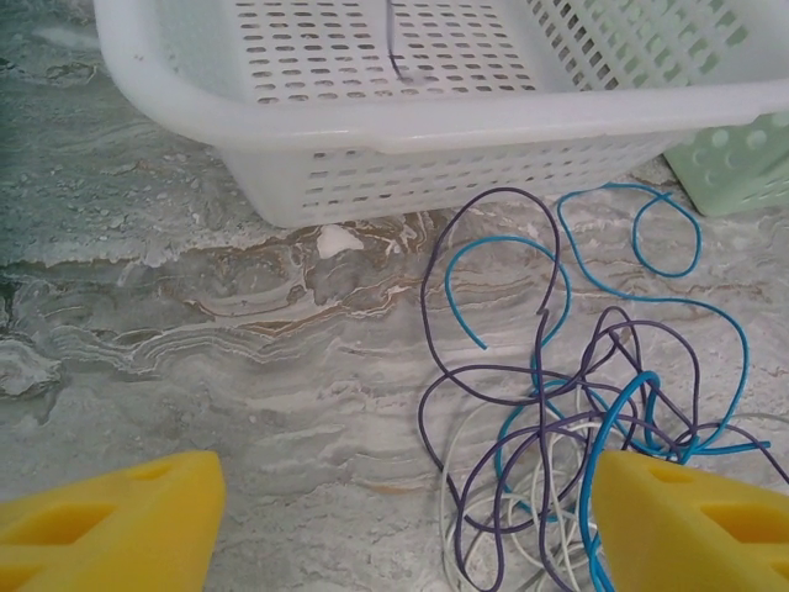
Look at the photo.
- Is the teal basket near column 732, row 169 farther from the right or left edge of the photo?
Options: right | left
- left
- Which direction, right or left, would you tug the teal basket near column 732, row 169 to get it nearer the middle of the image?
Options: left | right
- left
